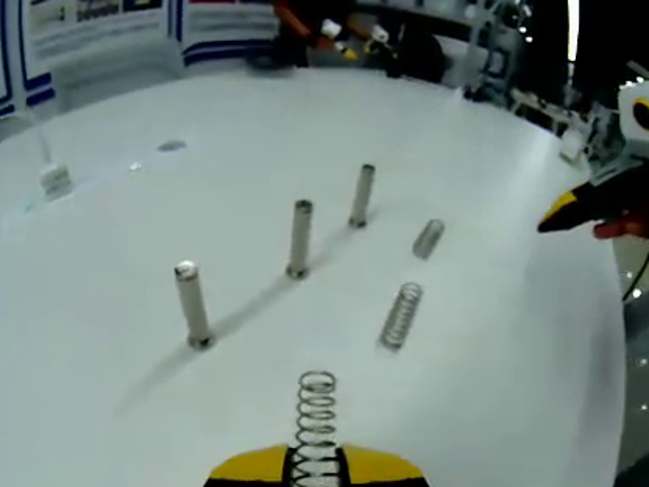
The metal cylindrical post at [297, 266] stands 57 mm high.
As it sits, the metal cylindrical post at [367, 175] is 55 mm tall.
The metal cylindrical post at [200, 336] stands 57 mm high.
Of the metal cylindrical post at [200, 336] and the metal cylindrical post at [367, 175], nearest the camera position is the metal cylindrical post at [200, 336].
